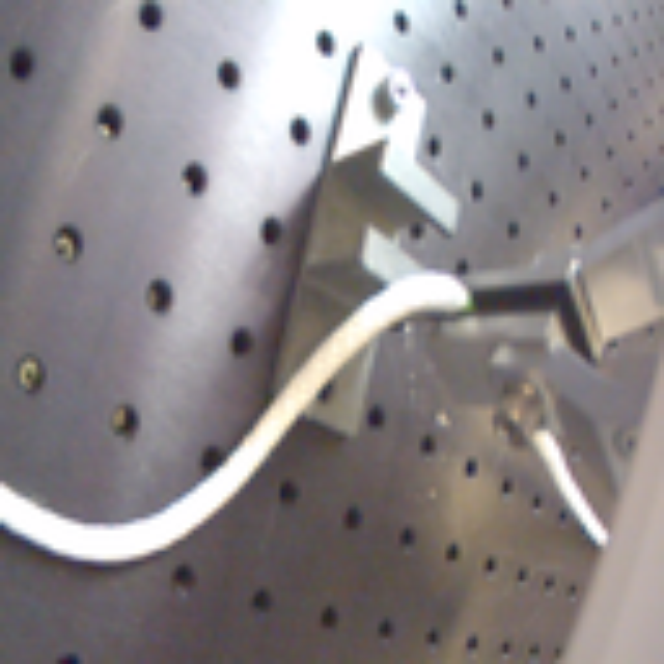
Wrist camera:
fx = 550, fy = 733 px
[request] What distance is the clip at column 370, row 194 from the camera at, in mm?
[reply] 151 millimetres.
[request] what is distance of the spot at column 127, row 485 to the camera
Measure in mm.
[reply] 127 millimetres.
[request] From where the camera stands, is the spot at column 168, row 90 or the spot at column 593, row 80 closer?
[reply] The spot at column 168, row 90.
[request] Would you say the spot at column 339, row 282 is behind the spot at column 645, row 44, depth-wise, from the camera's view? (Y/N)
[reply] N.
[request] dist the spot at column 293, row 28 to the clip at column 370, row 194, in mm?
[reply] 45 millimetres.
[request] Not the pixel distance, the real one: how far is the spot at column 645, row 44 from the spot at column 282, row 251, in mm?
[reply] 308 millimetres.
